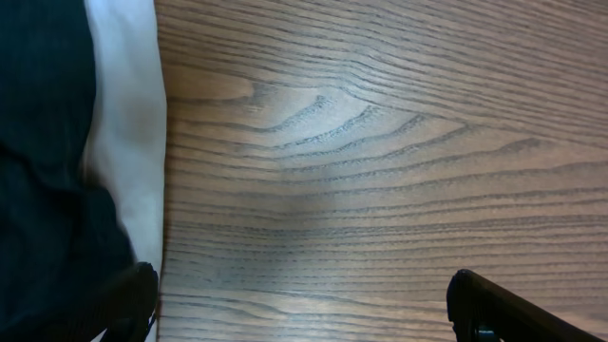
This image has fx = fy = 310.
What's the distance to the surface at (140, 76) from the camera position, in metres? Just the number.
0.136
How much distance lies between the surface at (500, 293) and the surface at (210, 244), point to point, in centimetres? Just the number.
14.6
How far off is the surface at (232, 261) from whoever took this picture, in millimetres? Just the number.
182
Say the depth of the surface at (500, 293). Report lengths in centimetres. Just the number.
7.5
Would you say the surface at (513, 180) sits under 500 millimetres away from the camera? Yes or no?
yes
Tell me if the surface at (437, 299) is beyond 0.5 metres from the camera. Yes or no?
no
